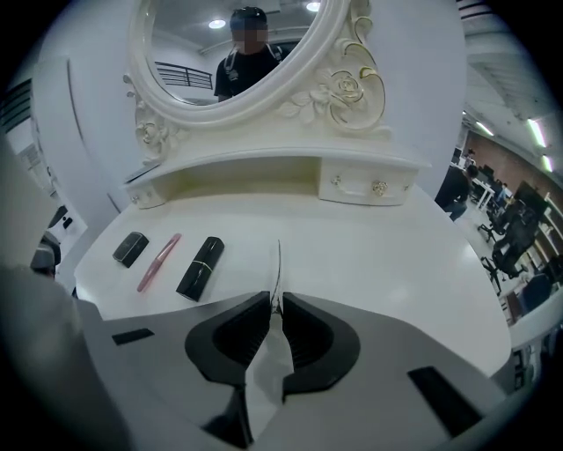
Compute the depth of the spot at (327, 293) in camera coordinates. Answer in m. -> That's 0.112 metres.
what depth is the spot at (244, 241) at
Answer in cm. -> Close to 17.0 centimetres.
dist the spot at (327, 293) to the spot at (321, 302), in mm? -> Roughly 36 millimetres.
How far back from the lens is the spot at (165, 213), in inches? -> Roughly 10.0 inches from the viewpoint.
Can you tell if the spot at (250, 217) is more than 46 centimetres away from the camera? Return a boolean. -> False
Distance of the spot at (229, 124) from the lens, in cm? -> 23.9 centimetres from the camera.
